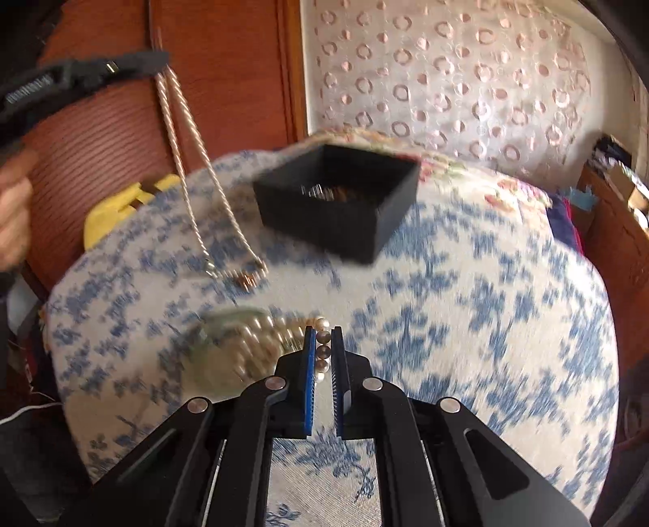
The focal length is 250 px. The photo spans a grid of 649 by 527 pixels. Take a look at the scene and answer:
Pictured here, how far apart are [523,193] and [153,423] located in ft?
4.660

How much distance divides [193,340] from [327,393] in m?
0.108

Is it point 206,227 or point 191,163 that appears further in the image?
point 191,163

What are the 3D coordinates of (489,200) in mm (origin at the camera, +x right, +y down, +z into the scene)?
(686, -299, 834)

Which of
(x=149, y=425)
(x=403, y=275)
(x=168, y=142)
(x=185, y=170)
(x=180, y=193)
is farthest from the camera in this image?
(x=185, y=170)

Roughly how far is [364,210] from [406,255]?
71 mm

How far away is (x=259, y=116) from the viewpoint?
40.69 inches

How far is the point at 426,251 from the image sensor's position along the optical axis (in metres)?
0.222

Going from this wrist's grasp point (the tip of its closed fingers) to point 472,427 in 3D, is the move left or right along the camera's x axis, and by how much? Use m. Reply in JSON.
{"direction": "right", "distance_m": 0.043}

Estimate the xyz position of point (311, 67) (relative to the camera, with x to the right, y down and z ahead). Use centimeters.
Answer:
(-10.5, -185.6, 169.0)

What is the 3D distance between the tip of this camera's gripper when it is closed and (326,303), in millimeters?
61

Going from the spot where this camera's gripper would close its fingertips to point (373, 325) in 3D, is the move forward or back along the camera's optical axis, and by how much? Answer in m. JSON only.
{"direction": "forward", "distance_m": 0.043}

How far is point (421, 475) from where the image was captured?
0.133 ft

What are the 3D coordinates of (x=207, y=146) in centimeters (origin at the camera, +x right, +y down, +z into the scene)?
(-48.3, -52.7, 86.5)

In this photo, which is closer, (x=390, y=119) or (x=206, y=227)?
(x=206, y=227)

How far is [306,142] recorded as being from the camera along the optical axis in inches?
46.03

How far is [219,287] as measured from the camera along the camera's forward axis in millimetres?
205

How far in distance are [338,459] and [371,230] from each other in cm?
15.6

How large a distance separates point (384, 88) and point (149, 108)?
1.750m

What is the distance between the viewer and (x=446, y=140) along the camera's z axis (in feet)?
5.321

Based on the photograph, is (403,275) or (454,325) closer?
(454,325)

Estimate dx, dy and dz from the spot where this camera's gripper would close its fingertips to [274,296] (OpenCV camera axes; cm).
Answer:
(-3.9, -1.8, 6.6)

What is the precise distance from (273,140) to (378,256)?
124.4 centimetres

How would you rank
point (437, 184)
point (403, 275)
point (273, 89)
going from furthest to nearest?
point (273, 89), point (437, 184), point (403, 275)

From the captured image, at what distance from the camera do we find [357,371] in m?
0.088

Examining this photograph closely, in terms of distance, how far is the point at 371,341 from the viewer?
0.164 m

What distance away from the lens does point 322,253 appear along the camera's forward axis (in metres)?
0.226
